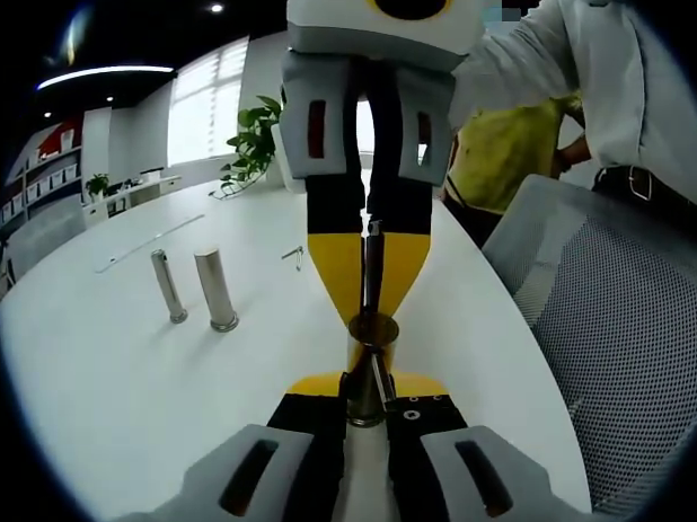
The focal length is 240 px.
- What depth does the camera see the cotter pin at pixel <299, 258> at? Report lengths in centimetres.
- Estimated at 28.7 centimeters.
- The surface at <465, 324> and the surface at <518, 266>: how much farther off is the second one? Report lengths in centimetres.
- I'd say 7.7 centimeters.
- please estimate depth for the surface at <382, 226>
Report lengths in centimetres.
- I'd estimate 9.0 centimeters.
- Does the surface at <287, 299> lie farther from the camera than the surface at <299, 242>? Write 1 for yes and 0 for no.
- 0
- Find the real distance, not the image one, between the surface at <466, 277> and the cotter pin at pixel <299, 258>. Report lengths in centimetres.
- About 20.3 centimeters.
